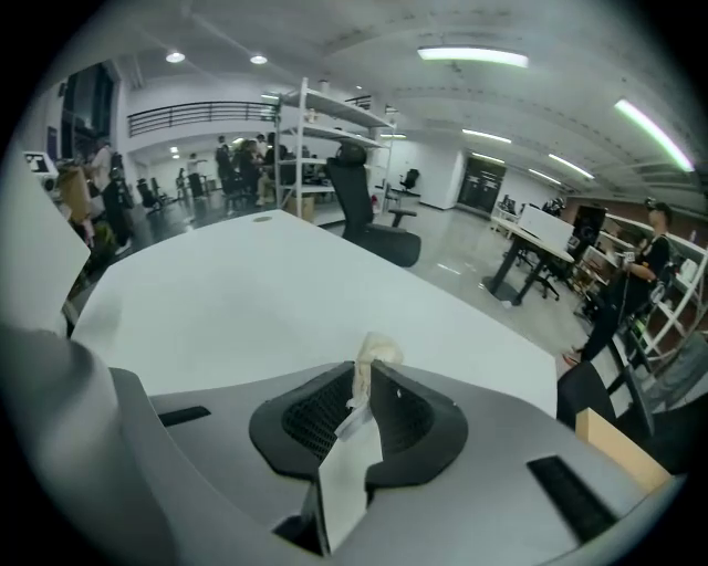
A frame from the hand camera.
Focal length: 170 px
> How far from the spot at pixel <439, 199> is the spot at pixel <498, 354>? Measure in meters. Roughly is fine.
about 6.58 m
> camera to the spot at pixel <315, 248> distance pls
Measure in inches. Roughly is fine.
about 12 in
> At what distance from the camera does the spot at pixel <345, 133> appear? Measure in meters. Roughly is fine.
about 1.82 m
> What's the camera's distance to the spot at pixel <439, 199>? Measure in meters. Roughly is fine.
about 5.36 m
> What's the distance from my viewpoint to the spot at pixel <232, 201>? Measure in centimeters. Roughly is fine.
about 268 cm
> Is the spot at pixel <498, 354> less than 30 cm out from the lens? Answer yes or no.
yes
